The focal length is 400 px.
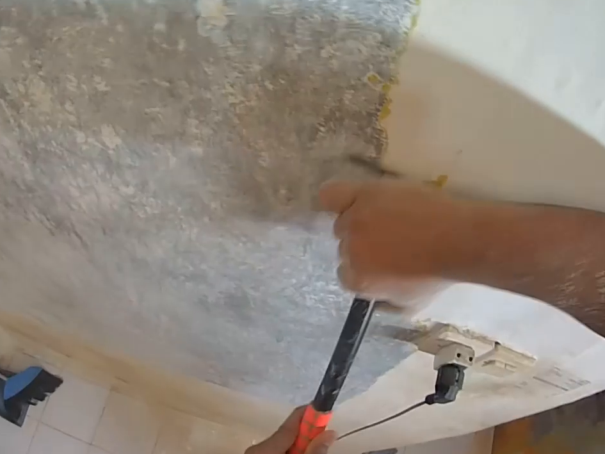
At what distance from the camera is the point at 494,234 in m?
0.235

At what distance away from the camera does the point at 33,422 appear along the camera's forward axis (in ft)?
4.487

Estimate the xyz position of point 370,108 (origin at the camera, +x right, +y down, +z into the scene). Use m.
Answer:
(0.047, -0.078, 0.249)

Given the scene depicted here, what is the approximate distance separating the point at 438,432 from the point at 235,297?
0.643 metres

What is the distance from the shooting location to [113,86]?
0.886 feet

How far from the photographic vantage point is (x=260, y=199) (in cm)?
35.0

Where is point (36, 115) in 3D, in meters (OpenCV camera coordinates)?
(-0.241, -0.118, 0.302)

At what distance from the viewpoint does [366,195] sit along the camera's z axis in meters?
0.266

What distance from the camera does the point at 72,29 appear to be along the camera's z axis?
226mm

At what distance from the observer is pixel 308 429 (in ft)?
1.054

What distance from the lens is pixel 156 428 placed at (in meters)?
1.548

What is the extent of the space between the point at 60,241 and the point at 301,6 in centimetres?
50.6

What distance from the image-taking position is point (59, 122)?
310mm

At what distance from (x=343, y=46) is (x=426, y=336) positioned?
0.380 metres

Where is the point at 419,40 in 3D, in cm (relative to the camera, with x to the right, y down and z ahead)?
(7.1, -10.7, 20.1)
